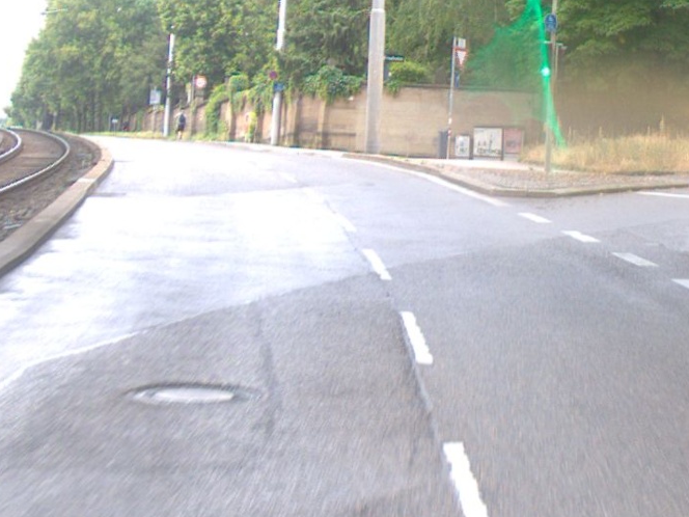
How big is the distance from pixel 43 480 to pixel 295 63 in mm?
63338

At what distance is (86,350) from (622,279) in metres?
7.17

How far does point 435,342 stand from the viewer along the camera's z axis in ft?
41.3

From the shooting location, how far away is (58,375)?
35.3ft

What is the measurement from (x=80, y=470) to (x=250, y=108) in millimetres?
72221

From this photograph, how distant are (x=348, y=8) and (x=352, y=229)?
48219mm

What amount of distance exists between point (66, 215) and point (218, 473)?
14062 mm

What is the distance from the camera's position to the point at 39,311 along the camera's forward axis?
1349 centimetres

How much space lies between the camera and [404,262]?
18.4m

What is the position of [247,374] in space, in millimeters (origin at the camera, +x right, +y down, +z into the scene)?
(-593, 682, 10564)

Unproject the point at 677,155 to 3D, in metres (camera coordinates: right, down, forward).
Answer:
(8.36, -2.46, 41.66)

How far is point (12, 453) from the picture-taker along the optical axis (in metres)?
8.33

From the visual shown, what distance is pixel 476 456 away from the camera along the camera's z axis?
8.28 metres

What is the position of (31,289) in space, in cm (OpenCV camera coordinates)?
(-272, 25, 1503)

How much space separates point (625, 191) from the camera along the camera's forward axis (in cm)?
3123

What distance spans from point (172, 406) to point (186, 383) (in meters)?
0.82

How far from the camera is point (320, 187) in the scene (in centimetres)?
3040

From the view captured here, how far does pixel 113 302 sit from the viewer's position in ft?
45.9
